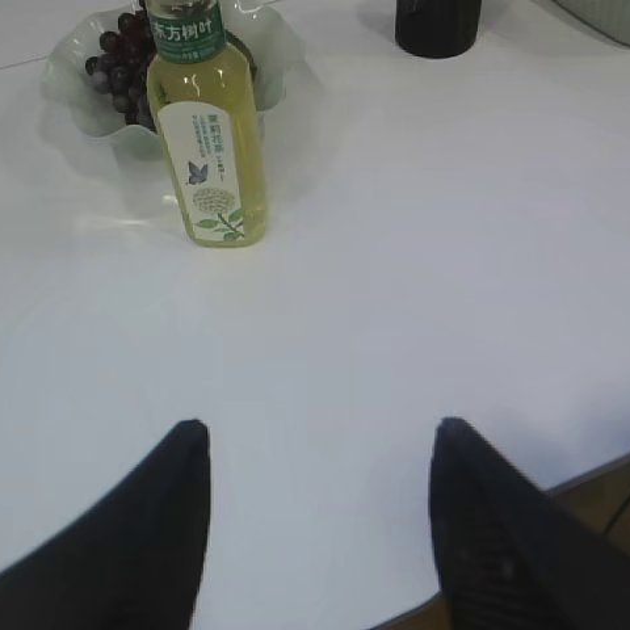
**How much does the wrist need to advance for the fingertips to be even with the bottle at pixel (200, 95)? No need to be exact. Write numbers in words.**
thirty centimetres

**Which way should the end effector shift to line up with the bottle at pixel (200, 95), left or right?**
left

